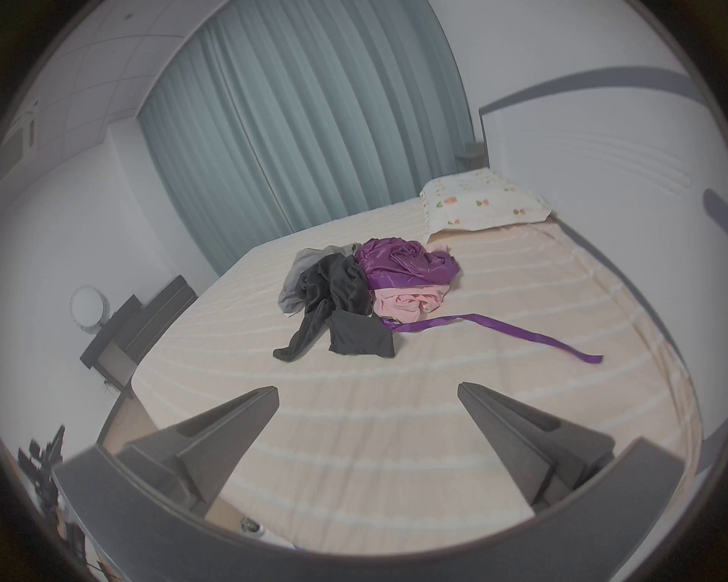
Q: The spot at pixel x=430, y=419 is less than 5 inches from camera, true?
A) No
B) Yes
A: A) No
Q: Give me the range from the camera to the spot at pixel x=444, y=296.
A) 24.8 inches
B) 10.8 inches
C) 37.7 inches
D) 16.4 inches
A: D) 16.4 inches
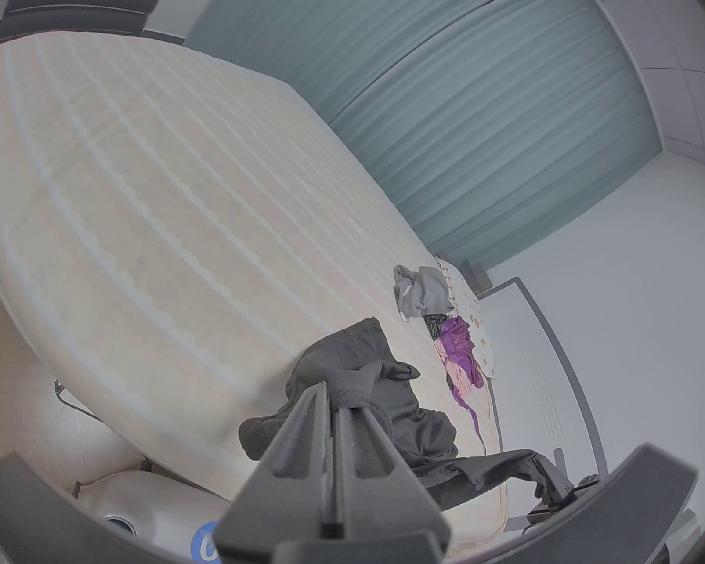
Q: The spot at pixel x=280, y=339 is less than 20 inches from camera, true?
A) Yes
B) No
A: A) Yes
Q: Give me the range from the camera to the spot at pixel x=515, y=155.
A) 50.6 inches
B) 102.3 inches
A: A) 50.6 inches
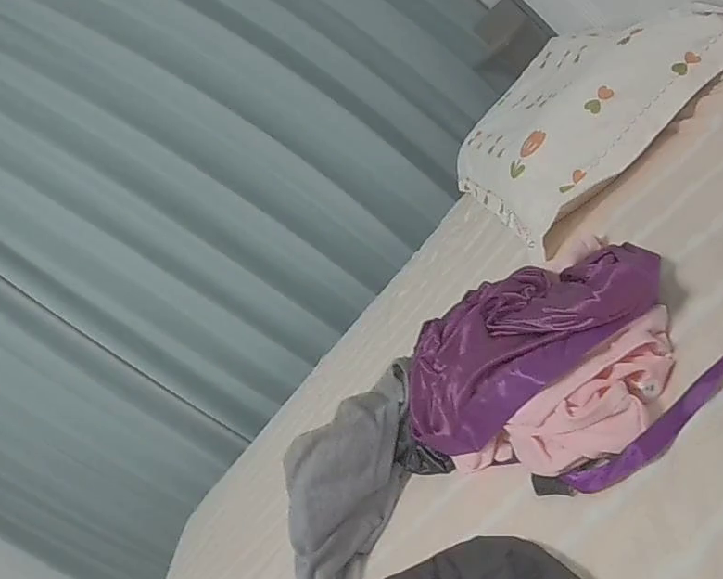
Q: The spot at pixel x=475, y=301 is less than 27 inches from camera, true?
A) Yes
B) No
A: A) Yes
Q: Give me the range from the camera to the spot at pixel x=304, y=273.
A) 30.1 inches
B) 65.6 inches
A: B) 65.6 inches
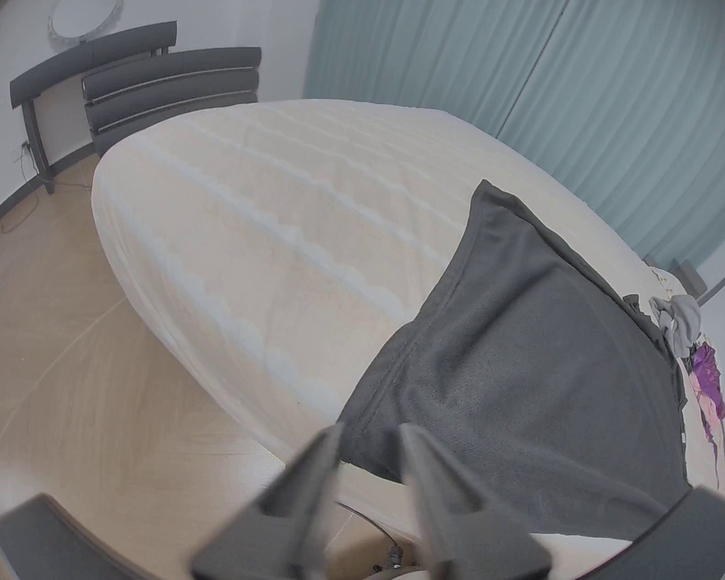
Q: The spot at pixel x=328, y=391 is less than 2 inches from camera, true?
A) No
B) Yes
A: A) No
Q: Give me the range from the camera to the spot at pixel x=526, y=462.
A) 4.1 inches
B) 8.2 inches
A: A) 4.1 inches
